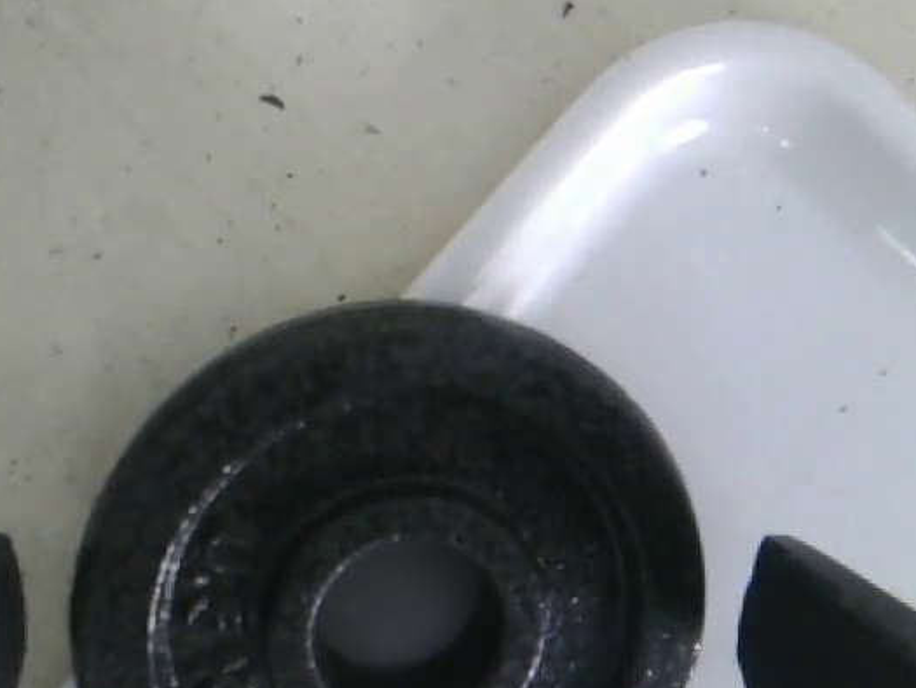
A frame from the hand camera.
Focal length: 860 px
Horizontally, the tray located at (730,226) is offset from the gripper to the right.
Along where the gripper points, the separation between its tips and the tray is 4 cm.
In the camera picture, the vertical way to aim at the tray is up.
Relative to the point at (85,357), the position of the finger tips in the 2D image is lower.
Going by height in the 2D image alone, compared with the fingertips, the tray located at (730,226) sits higher.
